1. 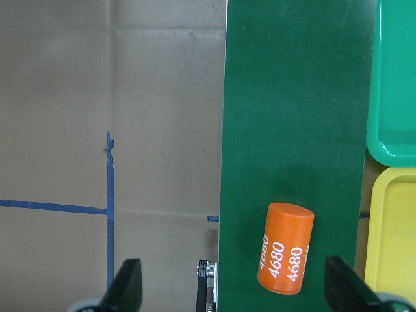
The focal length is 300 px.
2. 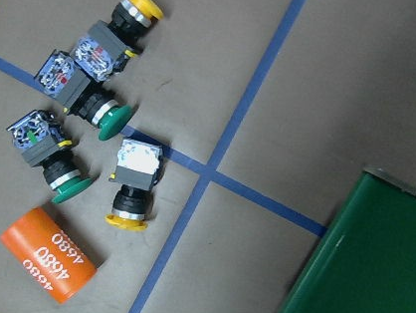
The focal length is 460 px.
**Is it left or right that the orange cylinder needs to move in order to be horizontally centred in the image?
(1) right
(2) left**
1

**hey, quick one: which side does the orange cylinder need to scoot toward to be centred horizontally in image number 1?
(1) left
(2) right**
1

